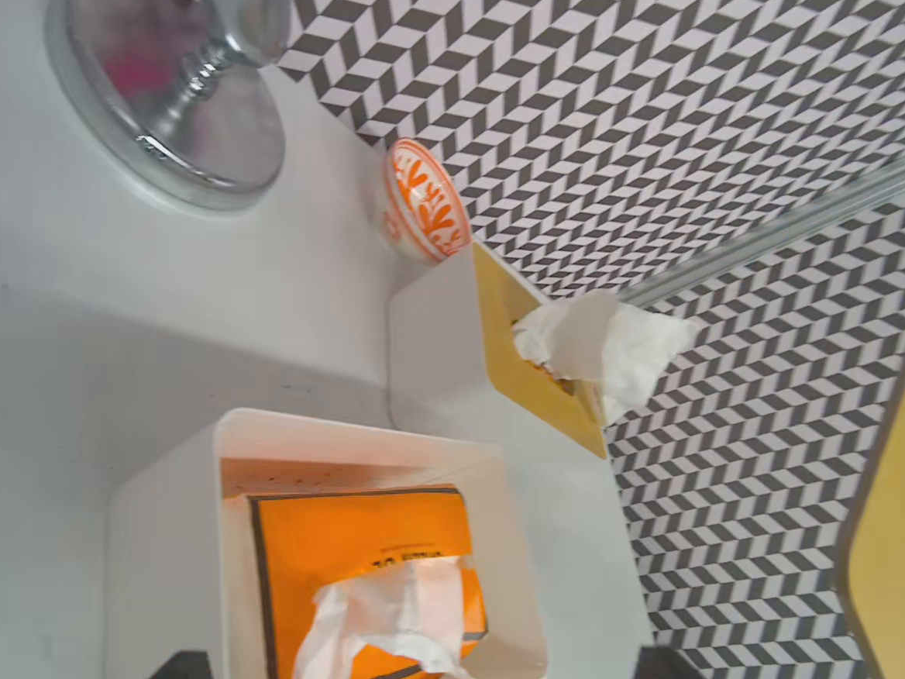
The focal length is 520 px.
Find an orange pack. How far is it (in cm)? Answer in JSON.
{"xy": [321, 537], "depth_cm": 24.8}
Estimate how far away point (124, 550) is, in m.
0.226
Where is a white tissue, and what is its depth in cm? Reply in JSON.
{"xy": [600, 340], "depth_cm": 40.0}
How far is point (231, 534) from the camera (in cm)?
22.4
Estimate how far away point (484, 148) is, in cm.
57.4
